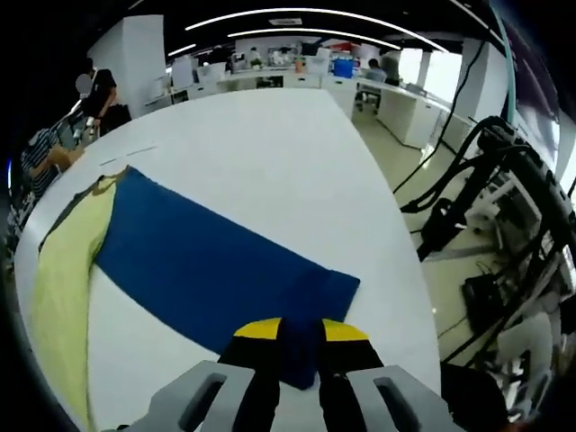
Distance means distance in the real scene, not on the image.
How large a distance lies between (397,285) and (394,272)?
0.012m

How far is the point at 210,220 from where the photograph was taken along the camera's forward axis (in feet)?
0.562

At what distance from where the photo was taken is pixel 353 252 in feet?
0.516

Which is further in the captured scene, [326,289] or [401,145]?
[401,145]

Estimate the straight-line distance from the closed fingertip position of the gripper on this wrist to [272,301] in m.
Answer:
0.029

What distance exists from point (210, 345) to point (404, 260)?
0.174m

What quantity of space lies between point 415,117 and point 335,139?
8.050 feet

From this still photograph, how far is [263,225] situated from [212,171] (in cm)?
11.4

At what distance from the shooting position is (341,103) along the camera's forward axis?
5.922 ft

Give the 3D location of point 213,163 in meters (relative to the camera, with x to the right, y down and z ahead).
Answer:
(-0.111, -0.090, 0.229)

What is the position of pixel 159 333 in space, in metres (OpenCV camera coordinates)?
(-0.109, 0.082, 0.107)

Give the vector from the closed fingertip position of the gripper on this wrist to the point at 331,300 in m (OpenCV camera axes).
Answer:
(0.014, -0.006, 0.001)

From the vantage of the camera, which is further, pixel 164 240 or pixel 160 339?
pixel 164 240

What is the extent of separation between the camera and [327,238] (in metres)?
0.164

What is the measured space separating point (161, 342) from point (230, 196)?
0.157m

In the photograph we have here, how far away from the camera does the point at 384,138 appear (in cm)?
218.0

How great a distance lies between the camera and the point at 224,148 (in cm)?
25.1

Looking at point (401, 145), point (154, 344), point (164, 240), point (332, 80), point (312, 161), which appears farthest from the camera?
point (401, 145)

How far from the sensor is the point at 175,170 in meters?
0.225

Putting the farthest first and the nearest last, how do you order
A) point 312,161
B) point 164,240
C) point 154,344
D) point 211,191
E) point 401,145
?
point 401,145
point 312,161
point 211,191
point 164,240
point 154,344

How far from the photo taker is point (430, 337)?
0.112 m

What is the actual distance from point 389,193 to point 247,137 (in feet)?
0.735

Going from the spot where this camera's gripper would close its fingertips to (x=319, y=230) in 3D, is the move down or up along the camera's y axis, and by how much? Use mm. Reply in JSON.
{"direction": "up", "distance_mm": 55}

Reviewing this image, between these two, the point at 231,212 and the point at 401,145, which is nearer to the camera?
the point at 231,212

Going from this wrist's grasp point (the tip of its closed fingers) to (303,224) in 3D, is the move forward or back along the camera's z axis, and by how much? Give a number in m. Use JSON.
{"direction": "forward", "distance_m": 0.045}

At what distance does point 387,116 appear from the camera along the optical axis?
231.5cm

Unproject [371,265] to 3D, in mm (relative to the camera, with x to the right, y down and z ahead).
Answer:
(63, 29, 150)
